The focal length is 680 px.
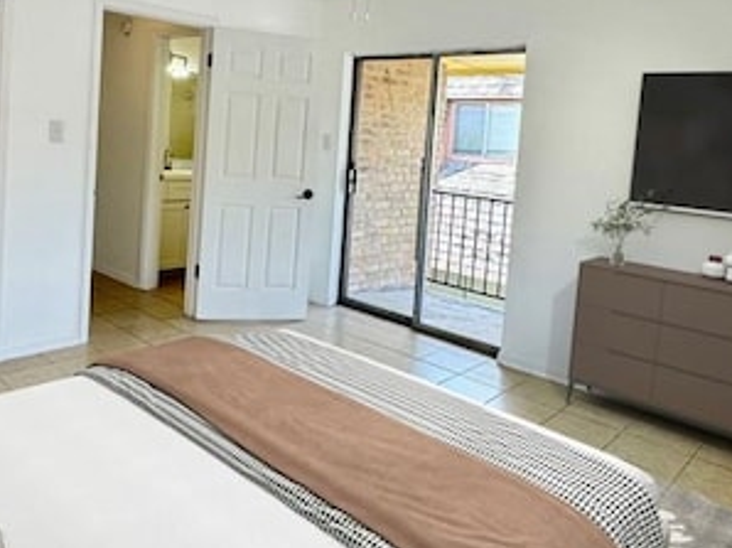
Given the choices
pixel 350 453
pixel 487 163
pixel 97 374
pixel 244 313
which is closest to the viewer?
pixel 350 453

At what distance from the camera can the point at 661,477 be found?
10.7 ft

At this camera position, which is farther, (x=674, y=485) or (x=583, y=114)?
(x=583, y=114)

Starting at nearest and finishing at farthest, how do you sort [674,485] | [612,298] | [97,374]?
[97,374], [674,485], [612,298]

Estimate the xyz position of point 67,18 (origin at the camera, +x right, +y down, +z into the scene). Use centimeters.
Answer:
(-171, -146, 351)

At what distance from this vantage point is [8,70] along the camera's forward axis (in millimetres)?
3319

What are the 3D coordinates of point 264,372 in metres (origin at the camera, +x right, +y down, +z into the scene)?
(-0.35, 0.31, 2.30)

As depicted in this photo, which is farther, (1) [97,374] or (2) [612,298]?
(2) [612,298]

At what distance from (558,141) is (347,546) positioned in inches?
126

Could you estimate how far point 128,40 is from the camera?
5368 millimetres

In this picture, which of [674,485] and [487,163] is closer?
[674,485]

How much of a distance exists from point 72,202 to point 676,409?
3406mm

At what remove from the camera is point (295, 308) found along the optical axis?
5.15 meters

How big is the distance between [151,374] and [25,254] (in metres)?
1.99

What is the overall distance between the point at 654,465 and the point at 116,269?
4.43 metres

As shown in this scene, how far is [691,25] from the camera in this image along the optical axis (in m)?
3.62

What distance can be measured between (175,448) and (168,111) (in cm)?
419

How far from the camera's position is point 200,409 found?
2.00 meters

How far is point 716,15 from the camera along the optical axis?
139 inches

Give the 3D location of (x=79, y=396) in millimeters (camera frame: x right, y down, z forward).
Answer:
(-886, 363, 2062)

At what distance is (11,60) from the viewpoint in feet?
10.9

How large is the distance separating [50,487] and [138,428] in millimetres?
356

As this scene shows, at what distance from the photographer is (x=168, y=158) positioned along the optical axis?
5800mm
